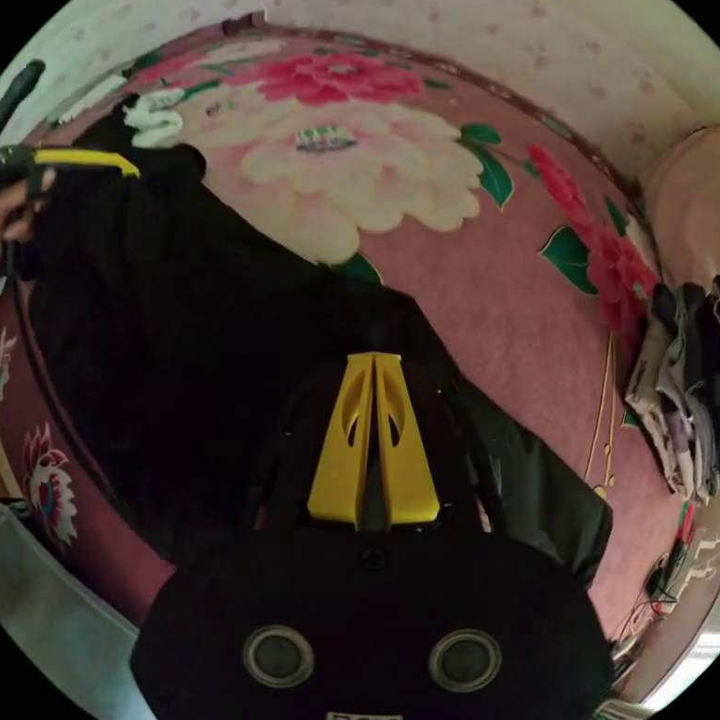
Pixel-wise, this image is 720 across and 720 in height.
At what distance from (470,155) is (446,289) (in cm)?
43.2

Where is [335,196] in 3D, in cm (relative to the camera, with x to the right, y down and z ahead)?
(-4.0, -26.0, 36.8)

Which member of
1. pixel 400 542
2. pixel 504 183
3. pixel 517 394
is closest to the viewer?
pixel 400 542

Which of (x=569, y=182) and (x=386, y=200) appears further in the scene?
(x=569, y=182)

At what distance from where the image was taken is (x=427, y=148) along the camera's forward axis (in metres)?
0.453

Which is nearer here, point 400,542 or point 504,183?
point 400,542

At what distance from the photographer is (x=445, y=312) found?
0.337 metres

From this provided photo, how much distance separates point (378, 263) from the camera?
0.342 meters

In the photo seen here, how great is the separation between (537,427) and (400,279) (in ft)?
0.941

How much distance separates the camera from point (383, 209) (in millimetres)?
373

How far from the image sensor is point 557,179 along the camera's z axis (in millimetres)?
548

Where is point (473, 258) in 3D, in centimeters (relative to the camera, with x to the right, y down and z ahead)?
(18.0, -16.2, 37.4)

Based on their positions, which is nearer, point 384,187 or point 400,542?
point 400,542

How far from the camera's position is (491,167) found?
1.562 feet

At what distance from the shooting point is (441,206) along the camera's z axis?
1.305 feet

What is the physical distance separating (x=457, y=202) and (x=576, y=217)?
42.9 cm

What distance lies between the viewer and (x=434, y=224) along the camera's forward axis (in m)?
0.380

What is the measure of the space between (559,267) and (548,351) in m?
0.210

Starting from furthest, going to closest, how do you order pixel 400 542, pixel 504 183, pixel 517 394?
pixel 504 183 > pixel 517 394 > pixel 400 542

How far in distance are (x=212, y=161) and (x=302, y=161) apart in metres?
0.178

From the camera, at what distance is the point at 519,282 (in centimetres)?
37.9

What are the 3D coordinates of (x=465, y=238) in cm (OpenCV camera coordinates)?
(17.2, -20.0, 38.3)

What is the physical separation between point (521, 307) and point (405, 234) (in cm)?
21.6
